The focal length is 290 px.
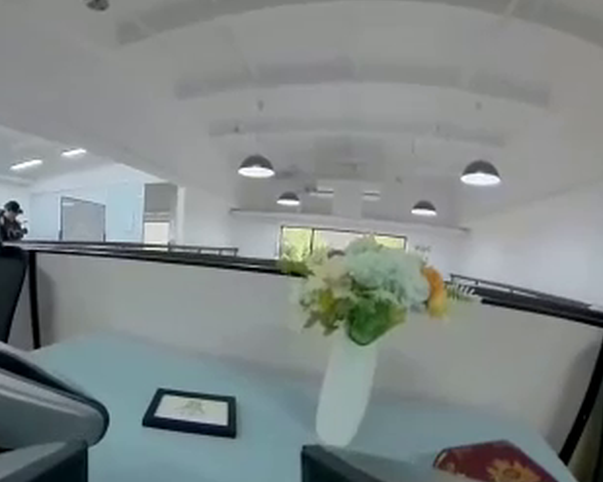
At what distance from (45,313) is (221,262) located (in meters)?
0.754

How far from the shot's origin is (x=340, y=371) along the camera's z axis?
435mm

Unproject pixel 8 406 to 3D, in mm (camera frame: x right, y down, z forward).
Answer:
(-112, 64, 64)

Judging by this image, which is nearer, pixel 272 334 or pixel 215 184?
pixel 272 334

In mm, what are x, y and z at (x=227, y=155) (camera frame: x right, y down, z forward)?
(-1414, -1784, 5944)

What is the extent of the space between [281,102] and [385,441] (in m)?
5.124

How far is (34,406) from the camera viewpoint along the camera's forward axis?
73 millimetres

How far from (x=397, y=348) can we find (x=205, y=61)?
174.23 inches

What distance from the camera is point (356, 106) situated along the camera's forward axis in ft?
16.263

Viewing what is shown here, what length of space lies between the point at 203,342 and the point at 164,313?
14.3cm

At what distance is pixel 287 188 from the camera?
677.4cm

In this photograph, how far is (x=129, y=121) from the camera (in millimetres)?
3613

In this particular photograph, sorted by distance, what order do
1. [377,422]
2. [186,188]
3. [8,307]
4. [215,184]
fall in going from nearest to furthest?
[377,422] → [8,307] → [186,188] → [215,184]

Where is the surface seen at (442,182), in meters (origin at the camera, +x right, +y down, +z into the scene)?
(2.961, -1.257, 6.503)

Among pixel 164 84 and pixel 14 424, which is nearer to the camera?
pixel 14 424

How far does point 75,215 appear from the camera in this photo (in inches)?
164.40

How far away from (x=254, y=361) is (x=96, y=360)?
0.401 m

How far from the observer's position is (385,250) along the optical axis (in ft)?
1.230

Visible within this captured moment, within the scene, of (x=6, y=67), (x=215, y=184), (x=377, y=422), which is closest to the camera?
(x=377, y=422)

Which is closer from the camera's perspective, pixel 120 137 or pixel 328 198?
pixel 120 137

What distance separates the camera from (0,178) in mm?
3457

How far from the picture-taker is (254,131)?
539.6 centimetres

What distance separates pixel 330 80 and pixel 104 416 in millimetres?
4859
